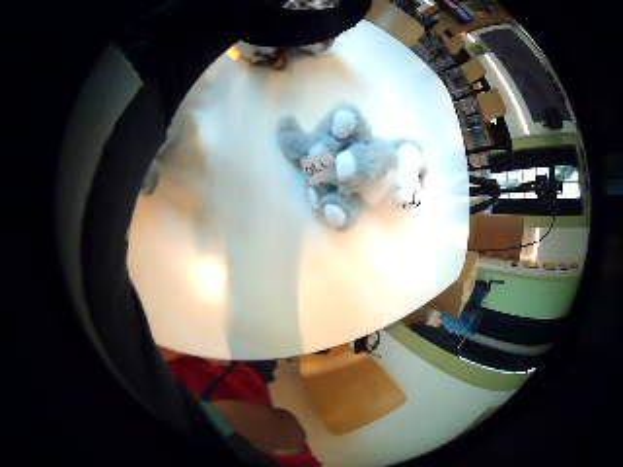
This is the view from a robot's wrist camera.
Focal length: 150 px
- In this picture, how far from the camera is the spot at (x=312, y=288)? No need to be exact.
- about 16 centimetres
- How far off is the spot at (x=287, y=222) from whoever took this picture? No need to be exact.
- about 14 centimetres
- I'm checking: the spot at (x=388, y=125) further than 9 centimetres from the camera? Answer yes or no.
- yes
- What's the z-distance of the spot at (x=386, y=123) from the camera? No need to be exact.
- about 19 centimetres
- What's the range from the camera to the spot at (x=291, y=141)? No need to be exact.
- about 13 centimetres
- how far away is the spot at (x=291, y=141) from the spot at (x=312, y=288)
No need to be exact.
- about 16 centimetres
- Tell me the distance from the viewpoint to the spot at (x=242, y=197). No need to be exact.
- about 13 centimetres
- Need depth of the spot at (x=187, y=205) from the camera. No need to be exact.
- about 10 centimetres
